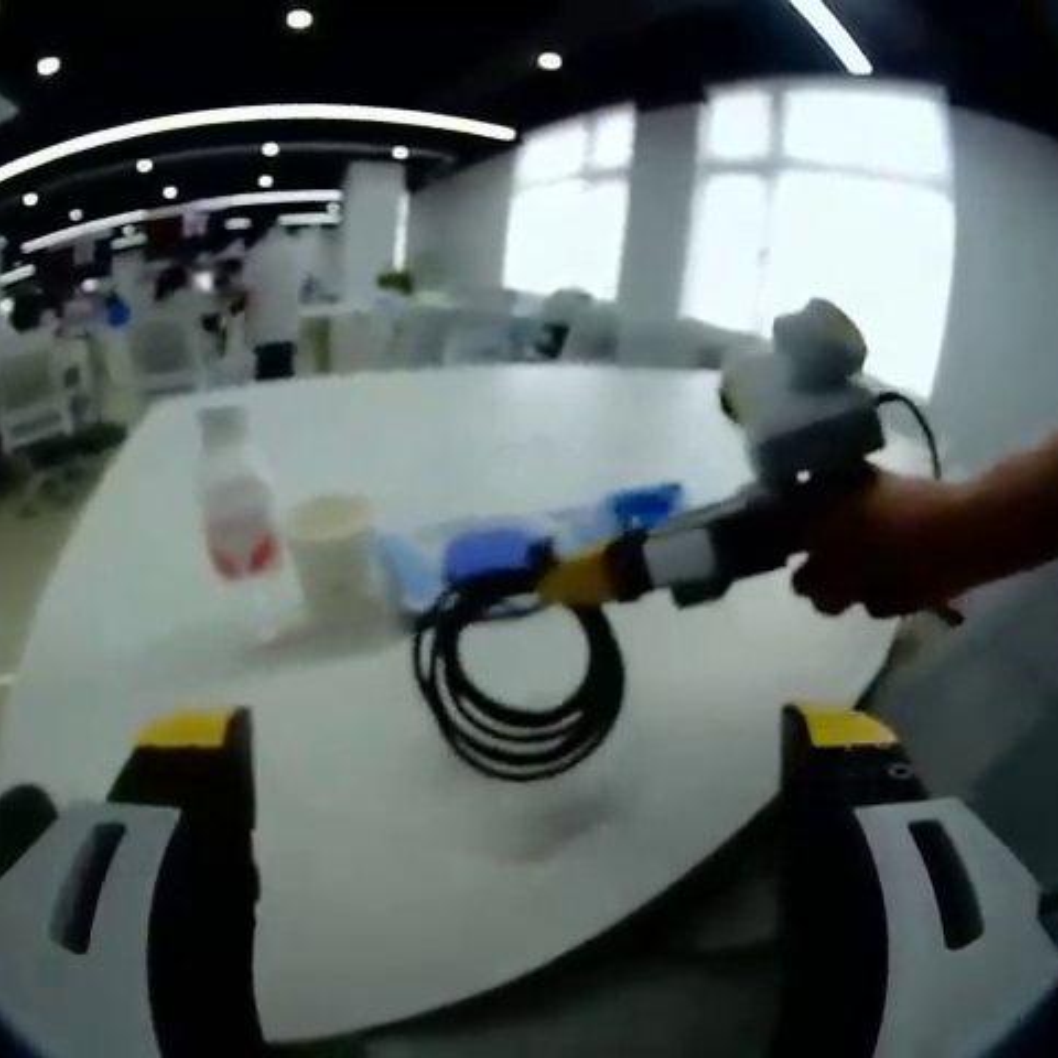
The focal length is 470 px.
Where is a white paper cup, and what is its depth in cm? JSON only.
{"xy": [331, 552], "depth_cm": 29.7}
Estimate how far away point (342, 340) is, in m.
2.899
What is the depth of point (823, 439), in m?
0.161
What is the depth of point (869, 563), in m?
0.166
